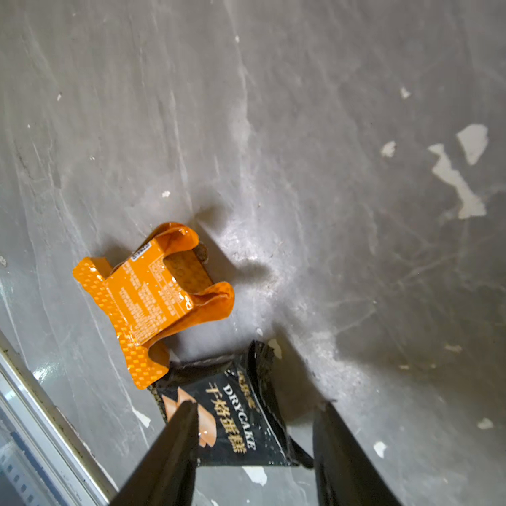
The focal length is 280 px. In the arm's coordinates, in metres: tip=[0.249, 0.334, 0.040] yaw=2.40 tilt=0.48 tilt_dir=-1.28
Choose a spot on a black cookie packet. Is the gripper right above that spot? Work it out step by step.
Black cookie packet: at (233, 418)
Going straight down, the gripper lands at: (273, 369)
Gap right in the picture ≈ -0.014 m
Gap up in the picture ≈ -0.020 m
Picture right, in the arm's axes = (cos(yaw), sin(yaw)) = (cos(2.40), sin(2.40)) = (-0.737, 0.675)
Picture up, in the arm's axes = (-sin(yaw), cos(yaw)) = (-0.675, -0.737)
Move = gap right × picture right + gap up × picture up = -0.014 × (-0.737, 0.675) + (-0.020) × (-0.675, -0.737) = (0.024, 0.005) m
Goal = tip + move = (0.249, 0.334) + (0.024, 0.005) = (0.273, 0.339) m
Length of the move = √(0.024² + 0.005²) = 0.025 m
Lined up (within 0.02 m)? 0.025 ≥ 0.02, so no
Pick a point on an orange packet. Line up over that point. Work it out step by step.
Orange packet: at (148, 294)
Going straight down, the gripper lands at: (273, 369)
Gap right in the picture ≈ -0.052 m
Gap up in the picture ≈ 0.027 m
Picture right, in the arm's axes = (cos(yaw), sin(yaw)) = (cos(2.40), sin(2.40)) = (-0.737, 0.675)
Picture up, in the arm's axes = (-sin(yaw), cos(yaw)) = (-0.675, -0.737)
Move = gap right × picture right + gap up × picture up = -0.052 × (-0.737, 0.675) + 0.027 × (-0.675, -0.737) = (0.020, -0.055) m
Goal = tip + move = (0.249, 0.334) + (0.020, -0.055) = (0.269, 0.279) m
Length of the move = √(0.020² + (-0.055)²) = 0.059 m
Lined up to begin with (within 0.02 m)? 0.059 ≥ 0.02, so no
